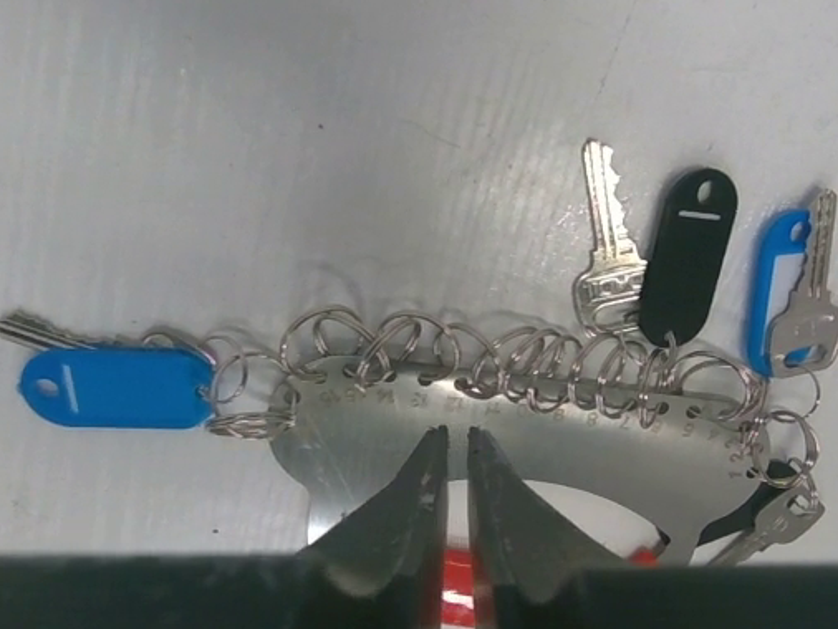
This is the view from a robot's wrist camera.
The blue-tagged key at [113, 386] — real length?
4.6 centimetres

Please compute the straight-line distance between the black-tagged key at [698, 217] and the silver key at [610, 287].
2.9 centimetres

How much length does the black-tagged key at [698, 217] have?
4.8 centimetres

